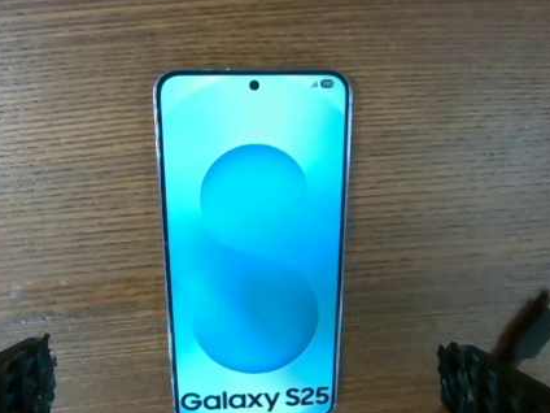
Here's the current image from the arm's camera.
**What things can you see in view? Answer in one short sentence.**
I can see a smartphone on a brown wood-grain surface, with my black gripper fingers at the lower edges.

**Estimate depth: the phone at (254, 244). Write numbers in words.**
sixteen centimetres

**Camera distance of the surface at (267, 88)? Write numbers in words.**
fifteen centimetres

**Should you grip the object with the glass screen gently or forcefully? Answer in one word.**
Gently

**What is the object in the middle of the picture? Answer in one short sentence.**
It is a smartphone with a lit blue screen.

